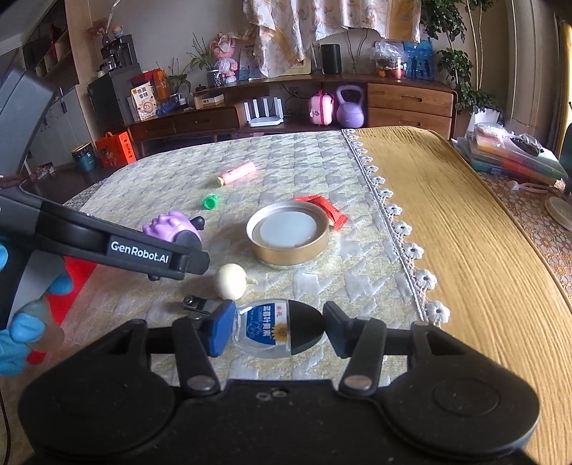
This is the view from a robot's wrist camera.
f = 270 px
Query: farther from camera: the toy at (231, 280) or the low wooden sideboard at (402, 102)?
Result: The low wooden sideboard
Query: Let's figure out how wide the toy at (231, 280) is.
Result: 3.0 centimeters
Query: In three-dimensional space, how far apart are the low wooden sideboard at (402, 102) and the box at (116, 149)?
Result: 226.6 centimeters
Query: Depth to the box at (116, 149), please.
Result: 195.0 centimeters
